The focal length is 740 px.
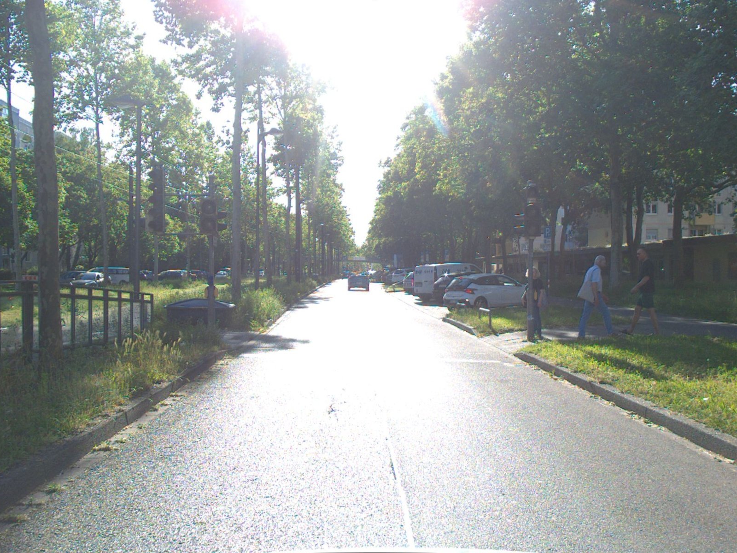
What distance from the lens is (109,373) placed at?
8.21m

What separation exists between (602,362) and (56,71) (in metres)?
8.28

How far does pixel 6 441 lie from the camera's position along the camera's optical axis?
18.0 feet

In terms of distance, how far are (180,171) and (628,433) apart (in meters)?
63.9

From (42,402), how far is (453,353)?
886 cm

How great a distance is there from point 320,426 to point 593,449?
259 centimetres

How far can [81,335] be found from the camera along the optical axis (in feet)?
34.5

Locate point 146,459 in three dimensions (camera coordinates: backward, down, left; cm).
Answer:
(-612, 143, 182)

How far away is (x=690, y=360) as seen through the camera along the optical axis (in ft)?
36.0

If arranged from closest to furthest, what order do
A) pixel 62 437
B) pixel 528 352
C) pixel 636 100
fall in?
pixel 62 437
pixel 528 352
pixel 636 100

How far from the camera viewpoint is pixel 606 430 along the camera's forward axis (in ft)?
24.5

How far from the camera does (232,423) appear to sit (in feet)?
24.8

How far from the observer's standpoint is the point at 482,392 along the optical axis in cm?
980

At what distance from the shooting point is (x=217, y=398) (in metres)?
8.82

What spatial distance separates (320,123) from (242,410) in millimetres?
61818

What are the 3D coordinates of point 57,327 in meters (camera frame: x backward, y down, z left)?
(-7.88, 0.51, 3.29)

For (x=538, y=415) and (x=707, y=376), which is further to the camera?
(x=707, y=376)

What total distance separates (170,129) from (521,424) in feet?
169

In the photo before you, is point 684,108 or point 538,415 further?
point 684,108

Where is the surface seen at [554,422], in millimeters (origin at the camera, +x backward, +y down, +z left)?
(-7801, 1459, -1948)

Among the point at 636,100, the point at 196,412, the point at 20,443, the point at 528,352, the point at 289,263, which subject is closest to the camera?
the point at 20,443

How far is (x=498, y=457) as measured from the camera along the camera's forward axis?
6380mm

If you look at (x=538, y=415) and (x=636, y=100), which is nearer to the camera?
(x=538, y=415)
